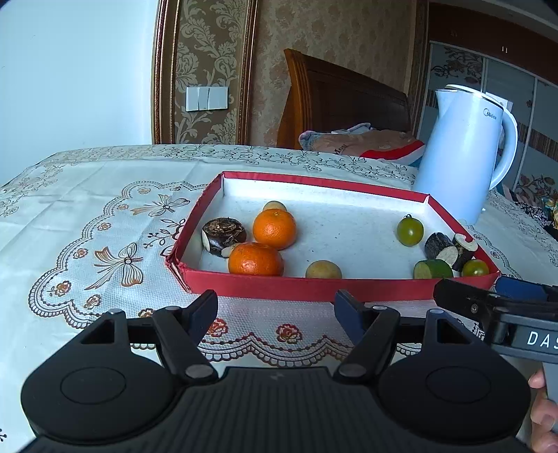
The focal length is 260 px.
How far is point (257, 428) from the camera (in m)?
0.041
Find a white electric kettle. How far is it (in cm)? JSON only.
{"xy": [464, 153], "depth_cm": 33.2}
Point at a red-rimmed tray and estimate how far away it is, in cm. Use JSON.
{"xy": [279, 288], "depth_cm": 18.6}
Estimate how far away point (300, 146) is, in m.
1.158
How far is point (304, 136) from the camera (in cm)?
111.5
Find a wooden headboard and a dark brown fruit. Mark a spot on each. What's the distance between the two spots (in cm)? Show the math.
Wooden headboard: at (335, 98), depth ≈ 126.9 cm
Dark brown fruit: at (223, 232), depth ≈ 23.3 cm
Gap across the image ≈ 81.8 cm
Depth gap = 126.9 - 23.3 = 103.6 cm
Distance = sqrt(gap across the image^2 + depth gap^2) = sqrt(81.8^2 + 103.6^2) = 132.0 cm
